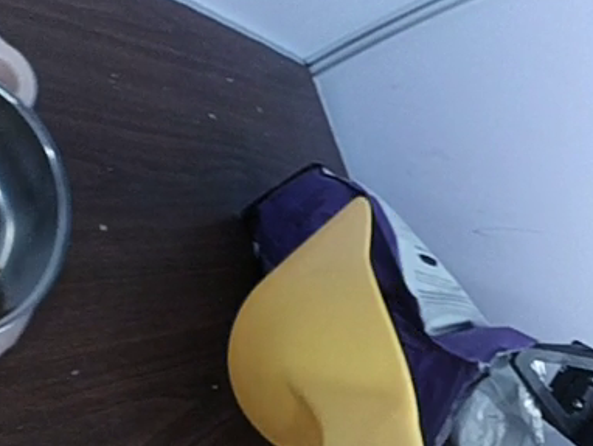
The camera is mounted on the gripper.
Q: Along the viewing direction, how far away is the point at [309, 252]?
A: The depth is 14.4 cm.
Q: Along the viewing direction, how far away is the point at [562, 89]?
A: The depth is 73.1 cm.
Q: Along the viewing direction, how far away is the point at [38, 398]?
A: The depth is 27.4 cm.
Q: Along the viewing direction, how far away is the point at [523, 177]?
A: The depth is 76.1 cm.
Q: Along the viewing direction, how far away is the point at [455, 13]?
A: The depth is 81.9 cm.
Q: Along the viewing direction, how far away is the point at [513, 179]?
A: The depth is 76.9 cm.
